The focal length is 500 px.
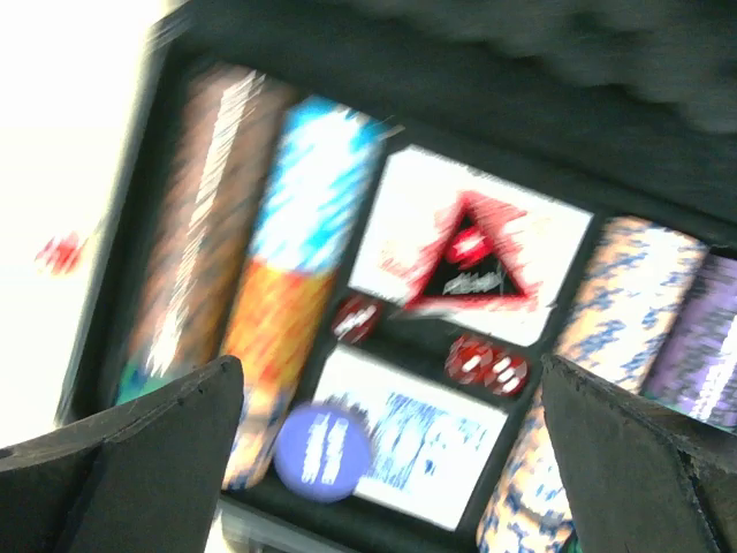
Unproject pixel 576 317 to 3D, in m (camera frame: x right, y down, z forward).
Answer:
(0.094, 0.019, 0.221)

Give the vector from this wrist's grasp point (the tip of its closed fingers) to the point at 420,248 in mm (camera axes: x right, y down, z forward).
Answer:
(18, -41, 87)

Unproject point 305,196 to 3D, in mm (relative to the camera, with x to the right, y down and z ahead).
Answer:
(-27, -34, 218)

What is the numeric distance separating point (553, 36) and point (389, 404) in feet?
0.568

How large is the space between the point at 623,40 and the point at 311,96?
0.403 ft

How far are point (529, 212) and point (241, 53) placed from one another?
5.62 inches

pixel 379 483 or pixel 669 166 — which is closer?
pixel 669 166

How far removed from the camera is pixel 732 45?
14.3 cm

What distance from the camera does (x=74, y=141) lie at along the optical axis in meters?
0.280

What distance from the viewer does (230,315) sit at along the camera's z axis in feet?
0.816

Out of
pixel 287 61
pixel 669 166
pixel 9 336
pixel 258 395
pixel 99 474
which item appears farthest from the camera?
pixel 9 336

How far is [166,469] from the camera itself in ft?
0.324

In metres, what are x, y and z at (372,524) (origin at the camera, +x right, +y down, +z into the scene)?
(0.002, 0.124, 0.247)

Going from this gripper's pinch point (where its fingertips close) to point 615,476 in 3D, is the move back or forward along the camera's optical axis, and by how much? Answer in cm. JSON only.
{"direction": "back", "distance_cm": 5.4}

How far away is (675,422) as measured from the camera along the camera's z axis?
0.089 m

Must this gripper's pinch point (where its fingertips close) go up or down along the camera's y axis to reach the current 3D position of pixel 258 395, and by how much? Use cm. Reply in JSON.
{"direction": "down", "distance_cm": 2.8}

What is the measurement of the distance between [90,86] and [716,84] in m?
0.291

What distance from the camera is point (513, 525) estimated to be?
0.747 ft

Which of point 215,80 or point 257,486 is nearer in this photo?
point 215,80

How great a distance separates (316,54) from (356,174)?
0.166 feet

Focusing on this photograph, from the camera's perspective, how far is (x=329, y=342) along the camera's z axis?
0.816ft

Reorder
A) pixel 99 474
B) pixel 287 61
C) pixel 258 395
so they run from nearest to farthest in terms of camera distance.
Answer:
pixel 99 474, pixel 287 61, pixel 258 395

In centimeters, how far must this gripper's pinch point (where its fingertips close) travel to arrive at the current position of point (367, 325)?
10.0

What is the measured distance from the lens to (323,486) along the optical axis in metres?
0.248

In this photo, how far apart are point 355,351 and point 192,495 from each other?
14.1cm

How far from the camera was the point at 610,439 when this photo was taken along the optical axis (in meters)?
0.095

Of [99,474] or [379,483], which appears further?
[379,483]
